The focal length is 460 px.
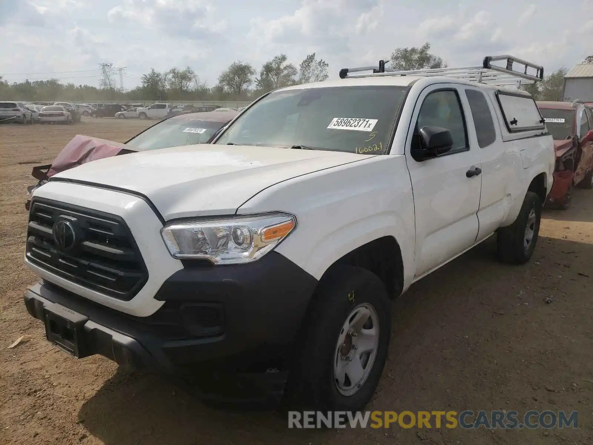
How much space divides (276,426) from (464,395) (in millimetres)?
1197

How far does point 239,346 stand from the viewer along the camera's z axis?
78.9 inches

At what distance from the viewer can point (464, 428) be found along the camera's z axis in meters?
2.59

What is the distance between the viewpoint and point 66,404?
274 cm

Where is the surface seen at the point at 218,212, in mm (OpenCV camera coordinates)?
(-348, -45, 2025)

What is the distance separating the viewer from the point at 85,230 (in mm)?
2193

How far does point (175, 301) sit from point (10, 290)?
122 inches

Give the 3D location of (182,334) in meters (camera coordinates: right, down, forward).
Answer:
(-0.50, 0.50, 2.03)

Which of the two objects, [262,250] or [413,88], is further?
[413,88]

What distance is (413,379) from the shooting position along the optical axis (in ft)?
9.91

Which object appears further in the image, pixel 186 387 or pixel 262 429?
pixel 262 429

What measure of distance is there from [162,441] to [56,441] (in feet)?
1.85

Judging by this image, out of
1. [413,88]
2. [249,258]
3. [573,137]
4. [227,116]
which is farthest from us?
[573,137]

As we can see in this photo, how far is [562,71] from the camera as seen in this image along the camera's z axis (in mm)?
53500

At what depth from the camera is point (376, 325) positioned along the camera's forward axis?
271cm

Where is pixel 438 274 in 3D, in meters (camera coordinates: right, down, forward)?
(1.55, 0.57, 4.97)

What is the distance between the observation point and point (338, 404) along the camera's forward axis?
2.44 m

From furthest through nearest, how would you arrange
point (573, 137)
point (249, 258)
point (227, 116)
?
1. point (573, 137)
2. point (227, 116)
3. point (249, 258)

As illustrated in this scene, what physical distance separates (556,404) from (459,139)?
1993 millimetres

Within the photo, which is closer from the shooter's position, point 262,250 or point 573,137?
point 262,250

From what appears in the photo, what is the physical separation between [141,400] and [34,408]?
607 mm

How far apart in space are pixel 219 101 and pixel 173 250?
5630cm

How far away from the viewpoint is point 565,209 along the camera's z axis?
810 centimetres
